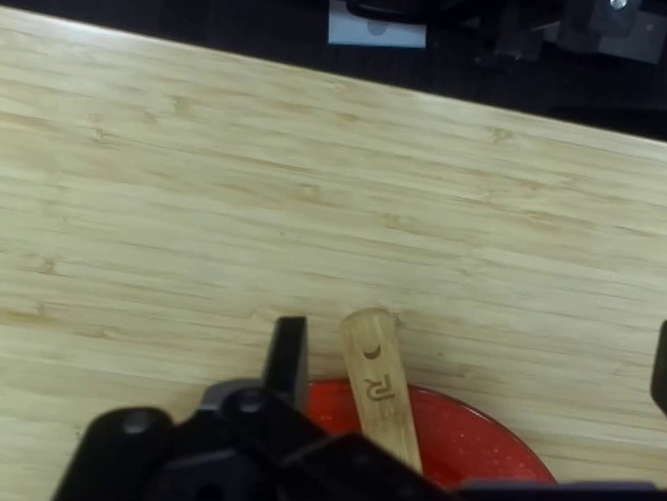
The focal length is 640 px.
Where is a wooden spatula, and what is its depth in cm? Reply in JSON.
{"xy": [368, 335], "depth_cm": 26.9}
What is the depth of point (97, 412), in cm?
30.6
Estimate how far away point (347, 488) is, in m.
0.09
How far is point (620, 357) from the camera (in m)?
0.33
